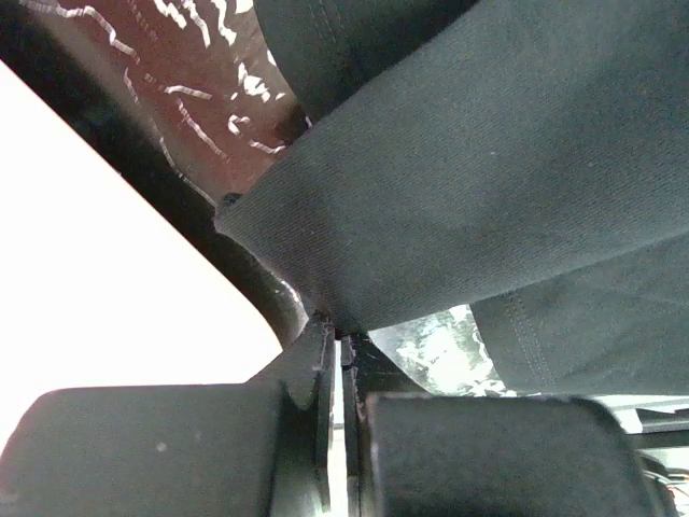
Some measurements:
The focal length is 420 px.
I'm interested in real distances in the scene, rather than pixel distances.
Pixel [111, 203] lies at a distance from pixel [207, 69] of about 7.4 centimetres.
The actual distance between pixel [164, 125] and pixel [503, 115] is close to 12.9 centimetres.
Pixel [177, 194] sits 19.0 centimetres from the camera.
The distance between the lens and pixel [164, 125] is 16.7 centimetres.
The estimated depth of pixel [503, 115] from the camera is 11.2 centimetres.
